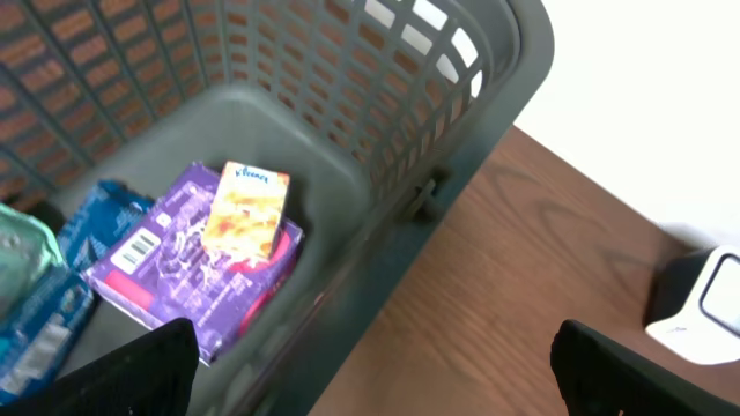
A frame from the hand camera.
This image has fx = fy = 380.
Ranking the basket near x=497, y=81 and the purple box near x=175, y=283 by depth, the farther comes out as the purple box.
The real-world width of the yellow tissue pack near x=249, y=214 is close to 5.6 cm.
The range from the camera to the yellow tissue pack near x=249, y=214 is 30.0 cm.
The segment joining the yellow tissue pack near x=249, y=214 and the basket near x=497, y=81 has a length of 20.6 cm.
